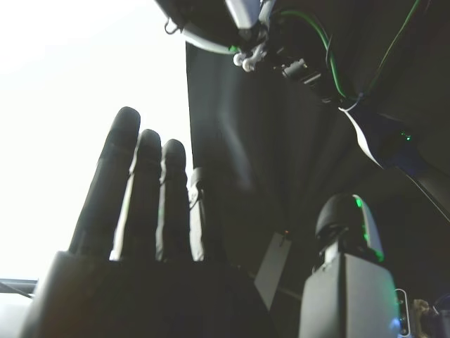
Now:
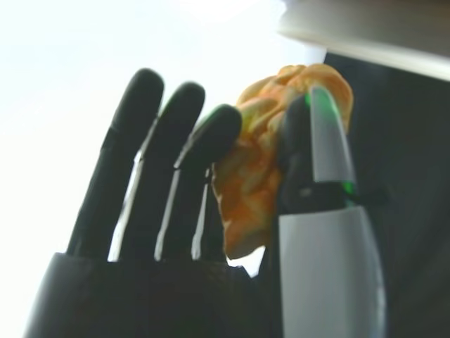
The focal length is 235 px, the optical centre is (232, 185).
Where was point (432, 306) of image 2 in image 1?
[344, 163]
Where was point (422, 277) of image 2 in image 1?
[332, 140]
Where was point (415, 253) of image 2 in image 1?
[323, 120]
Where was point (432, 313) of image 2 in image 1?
[346, 168]
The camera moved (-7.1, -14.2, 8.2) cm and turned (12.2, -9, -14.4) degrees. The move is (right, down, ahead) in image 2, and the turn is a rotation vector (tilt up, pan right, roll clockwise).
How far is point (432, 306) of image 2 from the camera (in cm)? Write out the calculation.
In image 1: (344, 163)
Lens distortion: too large to triangulate
Depth by eye ≈ 63.2 cm
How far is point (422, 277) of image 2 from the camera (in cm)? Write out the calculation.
In image 1: (332, 140)
Lens distortion: too large to triangulate
Depth by eye ≈ 61.8 cm
